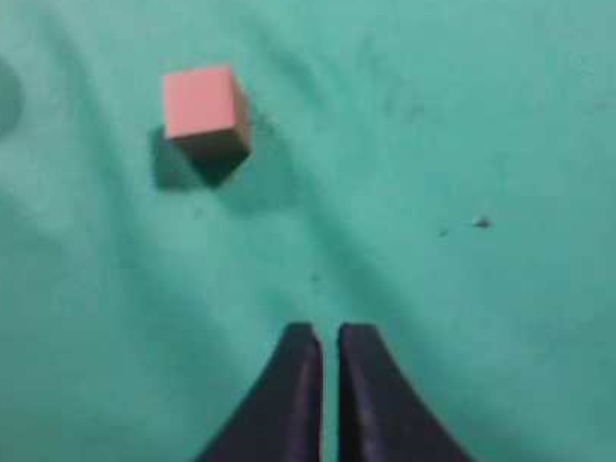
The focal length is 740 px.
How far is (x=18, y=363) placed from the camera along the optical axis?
30.2 centimetres

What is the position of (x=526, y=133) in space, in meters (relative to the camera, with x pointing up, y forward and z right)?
(0.037, 0.278, 0.083)

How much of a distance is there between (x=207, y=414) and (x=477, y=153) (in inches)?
5.51

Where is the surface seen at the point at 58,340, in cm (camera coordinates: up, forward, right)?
(-4.2, 30.0, -9.8)

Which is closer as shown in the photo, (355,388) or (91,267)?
(355,388)

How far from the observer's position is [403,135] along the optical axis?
0.946 feet

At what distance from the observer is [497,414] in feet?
0.85

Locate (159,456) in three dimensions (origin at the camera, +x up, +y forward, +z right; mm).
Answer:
(-82, 281, -54)

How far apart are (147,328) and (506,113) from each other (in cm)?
16.2

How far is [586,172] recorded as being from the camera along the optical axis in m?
0.27

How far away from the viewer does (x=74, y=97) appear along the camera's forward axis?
32.5cm

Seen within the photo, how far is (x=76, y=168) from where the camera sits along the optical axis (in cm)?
31.8

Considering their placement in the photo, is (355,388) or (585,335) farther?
(585,335)

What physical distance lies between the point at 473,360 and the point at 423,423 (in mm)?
186

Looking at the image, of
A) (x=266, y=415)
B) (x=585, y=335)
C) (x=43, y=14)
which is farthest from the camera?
(x=43, y=14)

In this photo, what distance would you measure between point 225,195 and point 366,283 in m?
0.07

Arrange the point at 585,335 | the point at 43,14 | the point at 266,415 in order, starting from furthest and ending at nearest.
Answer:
the point at 43,14 > the point at 585,335 > the point at 266,415

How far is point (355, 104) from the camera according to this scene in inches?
11.62

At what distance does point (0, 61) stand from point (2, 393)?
0.476ft

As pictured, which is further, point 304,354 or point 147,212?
point 147,212

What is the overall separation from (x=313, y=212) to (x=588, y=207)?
102 mm

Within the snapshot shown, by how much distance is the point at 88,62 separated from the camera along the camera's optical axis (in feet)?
1.07

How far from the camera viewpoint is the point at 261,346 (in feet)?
0.92
